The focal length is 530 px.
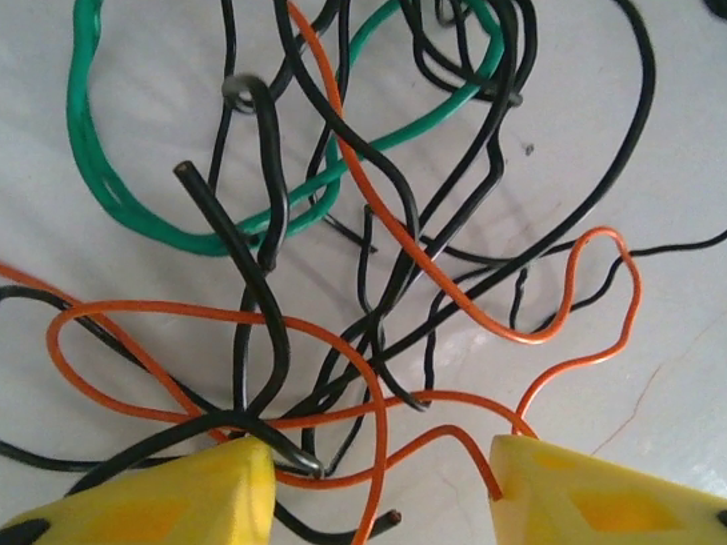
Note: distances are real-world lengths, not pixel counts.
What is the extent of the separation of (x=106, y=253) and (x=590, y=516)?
96 mm

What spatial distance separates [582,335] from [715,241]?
6.0cm

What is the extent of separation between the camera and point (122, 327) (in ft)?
0.349

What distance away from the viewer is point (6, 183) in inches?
3.88

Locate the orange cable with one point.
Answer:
[568, 299]

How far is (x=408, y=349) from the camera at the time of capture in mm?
128

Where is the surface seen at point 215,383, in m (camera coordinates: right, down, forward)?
(-0.032, 0.024, 0.113)

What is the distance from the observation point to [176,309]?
0.102 meters

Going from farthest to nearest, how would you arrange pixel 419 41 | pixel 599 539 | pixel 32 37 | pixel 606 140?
pixel 606 140
pixel 419 41
pixel 32 37
pixel 599 539

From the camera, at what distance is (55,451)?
0.103 m

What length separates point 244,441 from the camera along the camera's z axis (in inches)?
3.48

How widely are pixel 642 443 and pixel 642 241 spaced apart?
0.061m

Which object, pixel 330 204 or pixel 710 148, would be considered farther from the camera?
pixel 710 148

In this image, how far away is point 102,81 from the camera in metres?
0.103

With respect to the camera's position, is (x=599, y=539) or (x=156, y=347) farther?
(x=156, y=347)

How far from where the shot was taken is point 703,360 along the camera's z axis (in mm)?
163

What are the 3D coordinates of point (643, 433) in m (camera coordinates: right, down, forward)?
(0.085, 0.049, 0.156)

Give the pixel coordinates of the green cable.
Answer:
(86, 148)

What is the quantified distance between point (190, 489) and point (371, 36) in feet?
0.332
